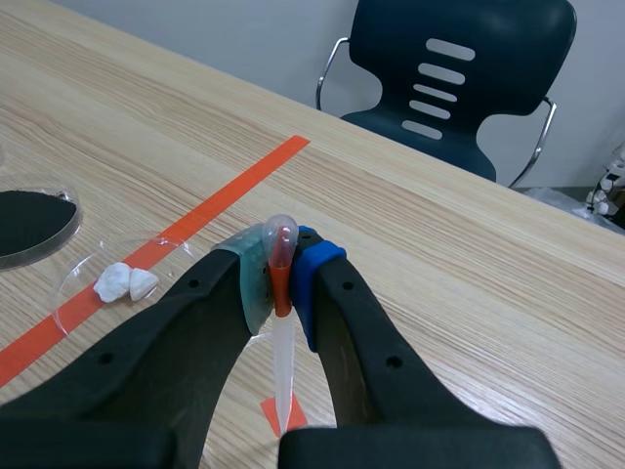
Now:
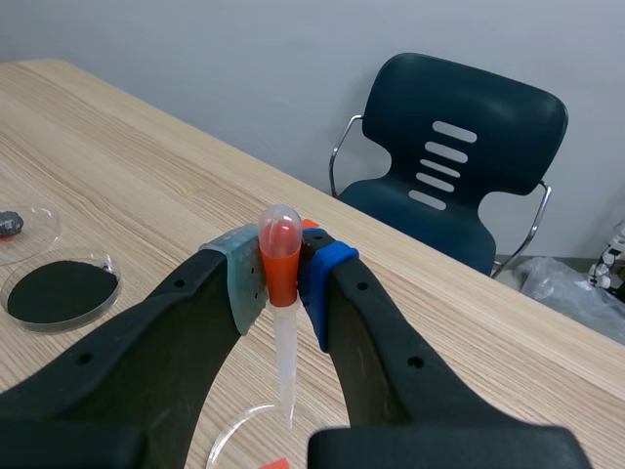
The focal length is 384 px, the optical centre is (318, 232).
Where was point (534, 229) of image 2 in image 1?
[538, 150]
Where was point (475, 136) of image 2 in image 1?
[472, 53]
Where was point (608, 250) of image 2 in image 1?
[607, 176]
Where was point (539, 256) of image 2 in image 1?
[536, 187]
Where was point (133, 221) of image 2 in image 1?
[92, 145]
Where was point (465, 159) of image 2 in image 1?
[462, 80]
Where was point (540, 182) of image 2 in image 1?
[544, 98]
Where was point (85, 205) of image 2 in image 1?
[33, 131]
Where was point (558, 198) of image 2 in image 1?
[556, 124]
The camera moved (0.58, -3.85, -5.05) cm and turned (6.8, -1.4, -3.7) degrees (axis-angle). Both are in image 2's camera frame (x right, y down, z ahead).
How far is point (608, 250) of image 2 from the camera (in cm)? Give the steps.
In image 1: (607, 176)
Lens distortion: small
With the camera's turn undone = (607, 176) rotated by (-6.8, 1.4, 3.7) degrees = (621, 241)
Parallax in x = 621 − 608 = 13 px
Pixels from centre = 621 − 318 = 303 px
Depth = (focal length × move right − pixels from centre × move ahead) ÷ parallax = (384 × 0.58 − 303 × (-5.05)) ÷ 13 = (222.72 − (-1530.15)) ÷ 13 = 1752.87 ÷ 13 = 134.8 cm
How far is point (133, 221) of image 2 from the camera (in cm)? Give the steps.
In image 1: (92, 145)
Lens distortion: small
With the camera's turn undone = (92, 145) rotated by (-6.8, 1.4, 3.7) degrees = (113, 179)
Parallax in y = 179 − 221 = -42 px
Pixels from centre = 179 − 232 = -53 px
Depth = (focal length × move down − pixels from centre × move ahead) ÷ parallax = (384 × (-3.85) − (-53) × (-5.05)) ÷ (-42) = (-1478.4 − 267.65) ÷ (-42) = -1746.05 ÷ (-42) = 41.6 cm
